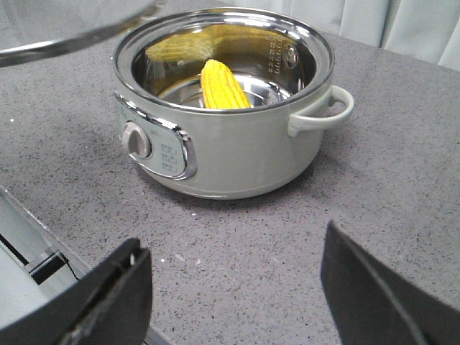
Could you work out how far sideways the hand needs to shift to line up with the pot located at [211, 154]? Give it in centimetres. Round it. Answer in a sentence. Measured left/right from the fingertips, the pot located at [211, 154] sits 2 centimetres left.
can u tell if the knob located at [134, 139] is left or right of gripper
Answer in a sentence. The side of the gripper that the knob located at [134, 139] is on is the left.
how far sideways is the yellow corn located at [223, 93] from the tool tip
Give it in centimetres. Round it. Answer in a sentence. Centering the tool tip on the yellow corn located at [223, 93] calls for a sideways translation of 1 centimetre left.
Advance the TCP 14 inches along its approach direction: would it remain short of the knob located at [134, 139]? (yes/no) no
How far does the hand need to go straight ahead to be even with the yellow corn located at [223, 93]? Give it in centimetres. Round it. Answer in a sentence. Along the gripper's pointing direction, the yellow corn located at [223, 93] lies ahead of the fingertips by 31 centimetres.
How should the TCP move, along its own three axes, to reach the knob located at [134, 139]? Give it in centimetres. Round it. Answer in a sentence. In the end effector's own frame, reaching the knob located at [134, 139] takes a move of 10 centimetres left, 3 centimetres down and 24 centimetres forward.
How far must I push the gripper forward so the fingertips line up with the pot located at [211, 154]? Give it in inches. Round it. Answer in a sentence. Depth-wise, along the approach, the pot located at [211, 154] lies in front of the fingers by 9 inches.
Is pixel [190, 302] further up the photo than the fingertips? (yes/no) No.
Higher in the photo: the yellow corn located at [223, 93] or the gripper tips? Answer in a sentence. In the photo, the yellow corn located at [223, 93] appears higher than the gripper tips.
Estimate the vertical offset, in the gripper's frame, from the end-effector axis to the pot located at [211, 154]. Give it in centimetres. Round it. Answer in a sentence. In the gripper's own frame, the vertical correction needed to align with the pot located at [211, 154] is 4 centimetres down.
